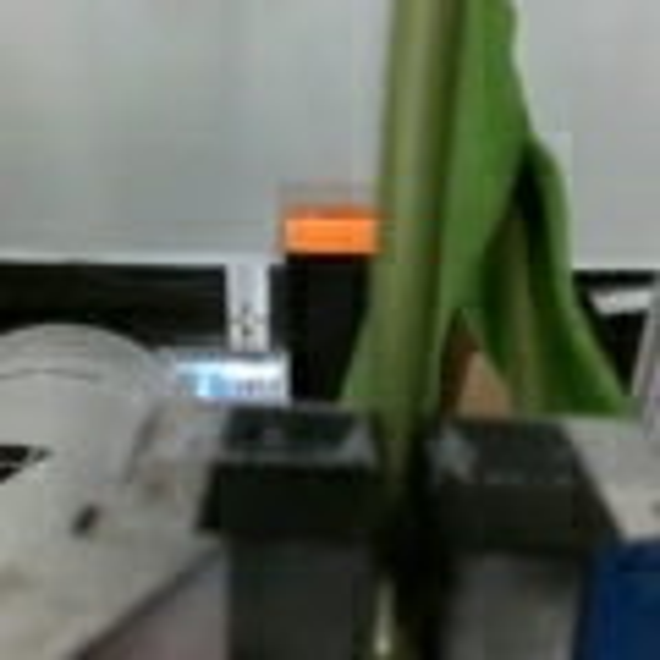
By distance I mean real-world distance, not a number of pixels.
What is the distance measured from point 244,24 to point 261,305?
0.211 meters

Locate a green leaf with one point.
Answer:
[514, 261]

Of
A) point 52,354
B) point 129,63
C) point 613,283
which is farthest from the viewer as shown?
point 613,283

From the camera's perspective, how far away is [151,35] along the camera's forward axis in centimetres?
30.8

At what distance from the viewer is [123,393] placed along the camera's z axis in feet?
1.477

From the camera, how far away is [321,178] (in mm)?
334

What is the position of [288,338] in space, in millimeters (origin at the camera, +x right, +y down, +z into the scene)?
(-41, -11, 498)

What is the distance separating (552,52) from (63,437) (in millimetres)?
281

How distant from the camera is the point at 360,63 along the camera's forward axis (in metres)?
0.315

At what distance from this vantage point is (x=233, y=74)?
316mm

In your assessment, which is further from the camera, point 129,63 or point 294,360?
point 294,360

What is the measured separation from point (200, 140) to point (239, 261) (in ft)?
0.171

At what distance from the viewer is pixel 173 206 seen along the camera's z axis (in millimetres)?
339

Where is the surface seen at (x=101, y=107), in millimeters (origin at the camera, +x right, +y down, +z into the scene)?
(-97, -95, 320)

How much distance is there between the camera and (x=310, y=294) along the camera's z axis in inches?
13.43

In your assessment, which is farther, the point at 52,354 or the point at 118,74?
the point at 52,354

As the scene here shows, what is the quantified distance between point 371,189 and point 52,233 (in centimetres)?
13.1

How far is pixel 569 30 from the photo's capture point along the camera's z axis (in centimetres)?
31.2
